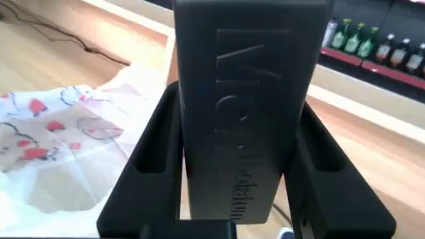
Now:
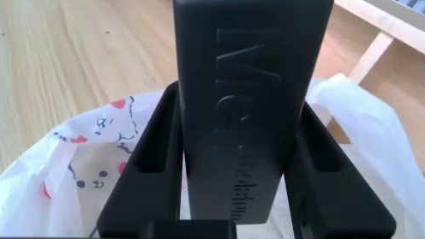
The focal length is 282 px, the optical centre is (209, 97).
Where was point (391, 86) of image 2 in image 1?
hidden
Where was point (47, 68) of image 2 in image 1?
out of view
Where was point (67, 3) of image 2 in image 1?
out of view
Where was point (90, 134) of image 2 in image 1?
out of view
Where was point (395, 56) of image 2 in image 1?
hidden
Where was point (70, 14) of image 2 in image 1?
out of view
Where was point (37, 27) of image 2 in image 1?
out of view
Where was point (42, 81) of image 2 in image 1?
out of view
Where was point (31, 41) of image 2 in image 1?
out of view
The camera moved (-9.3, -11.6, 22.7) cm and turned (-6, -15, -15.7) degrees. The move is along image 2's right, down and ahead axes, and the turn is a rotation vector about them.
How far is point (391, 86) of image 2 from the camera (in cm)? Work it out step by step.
Same point in image 1: hidden, so can't triangulate
Depth by eye ≈ 41.4 cm
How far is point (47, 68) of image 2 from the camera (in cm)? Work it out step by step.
Same point in image 1: out of view, so can't triangulate
Depth by eye ≈ 34.1 cm
